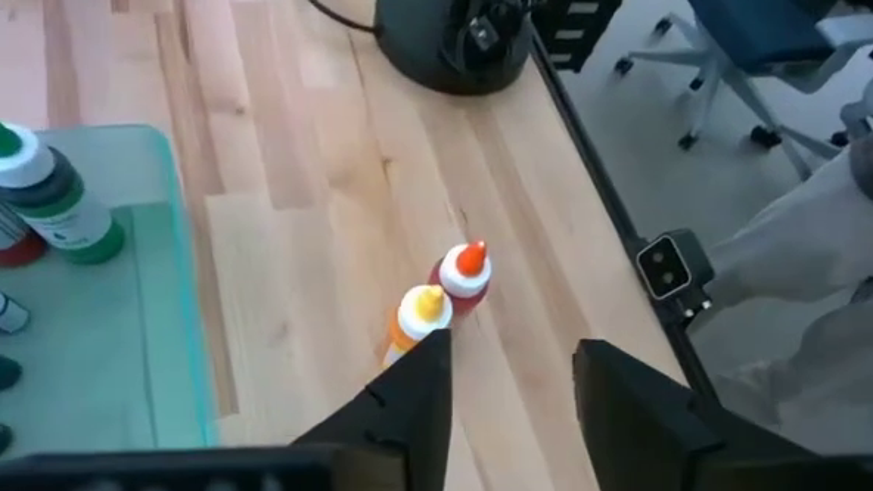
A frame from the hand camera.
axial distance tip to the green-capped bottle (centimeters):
13.8
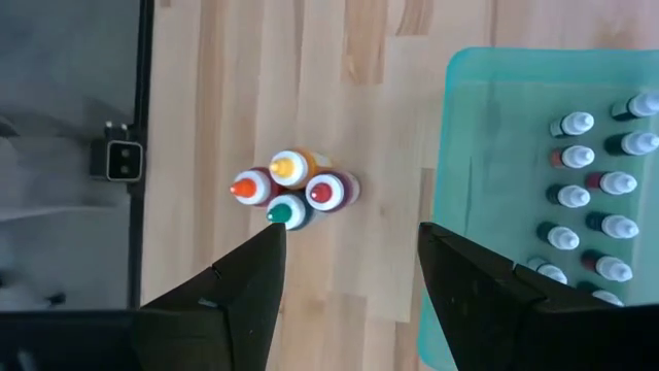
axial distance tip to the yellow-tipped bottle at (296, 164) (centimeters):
14.8
